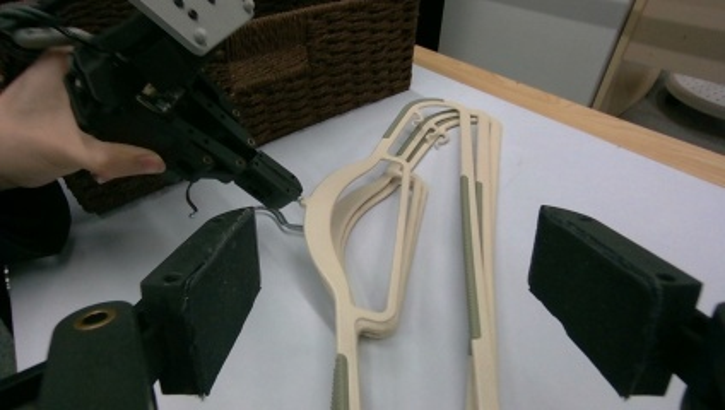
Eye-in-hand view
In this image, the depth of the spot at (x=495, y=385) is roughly 20.2 centimetres.
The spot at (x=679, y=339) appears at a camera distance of 6.7 centimetres.
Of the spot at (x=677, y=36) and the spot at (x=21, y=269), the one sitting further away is the spot at (x=677, y=36).
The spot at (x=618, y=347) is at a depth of 7.3 centimetres.
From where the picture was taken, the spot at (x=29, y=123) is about 20.6 centimetres away.
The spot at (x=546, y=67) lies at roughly 136.4 centimetres from the camera.
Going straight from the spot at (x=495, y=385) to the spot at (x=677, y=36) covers 137.8 centimetres.
